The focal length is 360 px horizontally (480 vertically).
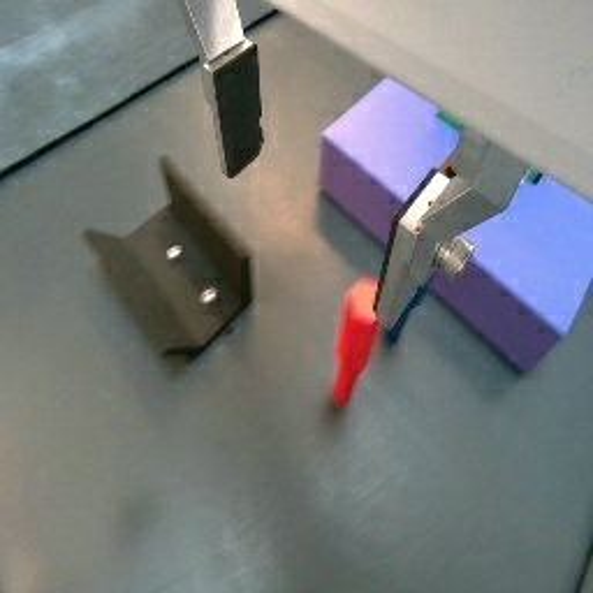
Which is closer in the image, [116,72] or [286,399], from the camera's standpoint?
[286,399]

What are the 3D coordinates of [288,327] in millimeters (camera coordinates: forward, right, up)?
(310, -1, -20)

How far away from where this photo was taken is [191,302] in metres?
0.310

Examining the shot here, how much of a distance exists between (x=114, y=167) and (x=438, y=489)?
1.263 feet

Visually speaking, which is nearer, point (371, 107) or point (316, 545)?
point (316, 545)

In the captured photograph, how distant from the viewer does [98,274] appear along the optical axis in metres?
0.328

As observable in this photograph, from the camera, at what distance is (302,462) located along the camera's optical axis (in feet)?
0.863

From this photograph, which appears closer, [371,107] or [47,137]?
[371,107]

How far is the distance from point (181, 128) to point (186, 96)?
1.85 inches

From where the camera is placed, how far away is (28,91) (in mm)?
383

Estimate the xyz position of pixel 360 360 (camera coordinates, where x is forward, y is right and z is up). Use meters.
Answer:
(0.228, 0.044, -0.030)

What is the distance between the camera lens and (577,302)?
262mm

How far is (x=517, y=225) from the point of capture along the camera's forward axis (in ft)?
0.961

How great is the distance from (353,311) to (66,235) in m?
0.295

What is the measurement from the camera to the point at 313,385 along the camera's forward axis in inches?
11.35

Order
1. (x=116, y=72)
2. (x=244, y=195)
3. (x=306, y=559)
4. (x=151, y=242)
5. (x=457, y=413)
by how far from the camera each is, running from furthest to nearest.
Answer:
(x=116, y=72) > (x=244, y=195) > (x=151, y=242) > (x=457, y=413) > (x=306, y=559)

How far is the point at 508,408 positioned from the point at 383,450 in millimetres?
106

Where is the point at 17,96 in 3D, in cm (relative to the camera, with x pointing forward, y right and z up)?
(37.8, -28.7, 15.8)

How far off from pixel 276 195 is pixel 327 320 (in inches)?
4.80

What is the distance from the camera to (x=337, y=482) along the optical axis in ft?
0.844

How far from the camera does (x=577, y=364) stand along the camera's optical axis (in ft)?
0.989

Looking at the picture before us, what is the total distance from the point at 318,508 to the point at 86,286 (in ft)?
0.804

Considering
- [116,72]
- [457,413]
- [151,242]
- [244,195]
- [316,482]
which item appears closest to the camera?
[316,482]
